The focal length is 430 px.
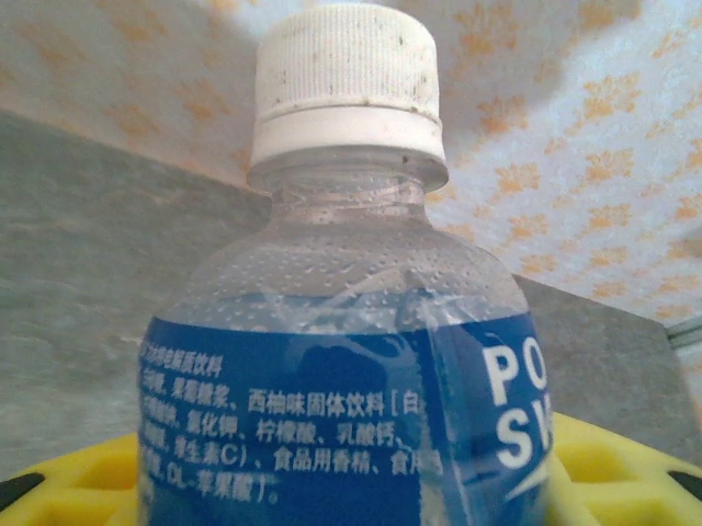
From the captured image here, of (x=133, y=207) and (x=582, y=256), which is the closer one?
(x=133, y=207)

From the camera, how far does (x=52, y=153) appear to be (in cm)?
46.2

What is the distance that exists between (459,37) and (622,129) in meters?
0.20

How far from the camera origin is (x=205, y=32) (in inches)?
15.17

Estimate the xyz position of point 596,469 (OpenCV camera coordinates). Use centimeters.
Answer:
(3.9, 3.2, 6.6)

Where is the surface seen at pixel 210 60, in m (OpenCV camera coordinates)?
(-0.129, -0.194, 0.409)

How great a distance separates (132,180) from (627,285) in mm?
713

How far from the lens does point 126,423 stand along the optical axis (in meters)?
0.37

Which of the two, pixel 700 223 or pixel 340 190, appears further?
pixel 700 223

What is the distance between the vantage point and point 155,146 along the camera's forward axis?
503mm

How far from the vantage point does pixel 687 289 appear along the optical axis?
2.166 ft

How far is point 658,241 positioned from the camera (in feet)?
1.87

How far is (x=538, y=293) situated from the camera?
66.2 cm

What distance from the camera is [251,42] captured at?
0.39 meters

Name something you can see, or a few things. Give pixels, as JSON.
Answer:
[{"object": "clear plastic bottle", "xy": [340, 362]}]

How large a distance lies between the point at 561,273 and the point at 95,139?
0.65m

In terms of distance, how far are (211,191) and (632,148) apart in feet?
1.54
